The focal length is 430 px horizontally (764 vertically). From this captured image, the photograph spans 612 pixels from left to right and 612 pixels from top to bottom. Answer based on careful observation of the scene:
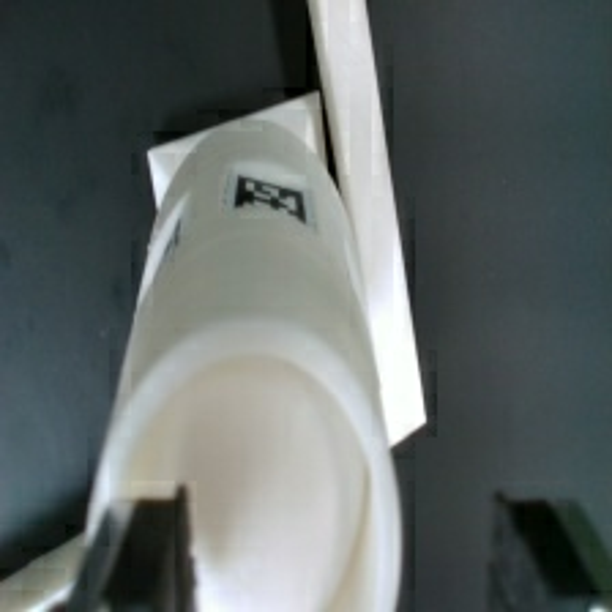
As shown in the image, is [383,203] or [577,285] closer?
[383,203]

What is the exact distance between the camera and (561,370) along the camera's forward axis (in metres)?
0.267

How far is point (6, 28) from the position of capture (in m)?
0.202

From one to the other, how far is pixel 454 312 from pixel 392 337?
2.14 inches

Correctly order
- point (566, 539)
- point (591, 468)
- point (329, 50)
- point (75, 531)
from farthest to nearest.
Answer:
point (591, 468)
point (75, 531)
point (329, 50)
point (566, 539)

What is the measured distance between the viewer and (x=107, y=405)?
0.768 feet

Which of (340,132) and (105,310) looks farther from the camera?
(105,310)

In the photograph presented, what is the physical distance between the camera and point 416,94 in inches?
9.08

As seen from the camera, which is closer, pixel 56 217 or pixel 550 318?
pixel 56 217

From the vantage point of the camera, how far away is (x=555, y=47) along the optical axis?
236 mm

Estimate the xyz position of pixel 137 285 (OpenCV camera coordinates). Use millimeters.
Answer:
(-90, -5, 227)

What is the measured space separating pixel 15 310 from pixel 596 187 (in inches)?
12.65

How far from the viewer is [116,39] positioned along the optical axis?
0.684 feet

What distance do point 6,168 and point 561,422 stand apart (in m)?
0.322

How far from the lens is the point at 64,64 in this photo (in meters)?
0.207

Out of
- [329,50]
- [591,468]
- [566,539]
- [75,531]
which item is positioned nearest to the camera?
[566,539]

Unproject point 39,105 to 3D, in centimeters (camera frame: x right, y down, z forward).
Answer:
(-13.0, -5.3, 20.8)

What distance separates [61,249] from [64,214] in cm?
1.1

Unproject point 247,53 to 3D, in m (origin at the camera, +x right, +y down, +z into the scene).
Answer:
(-0.032, -0.070, 0.217)

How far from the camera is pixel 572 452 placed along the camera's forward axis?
277 mm

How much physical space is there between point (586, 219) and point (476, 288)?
0.225 ft

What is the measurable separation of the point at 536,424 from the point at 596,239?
0.072m

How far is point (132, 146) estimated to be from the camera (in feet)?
0.710
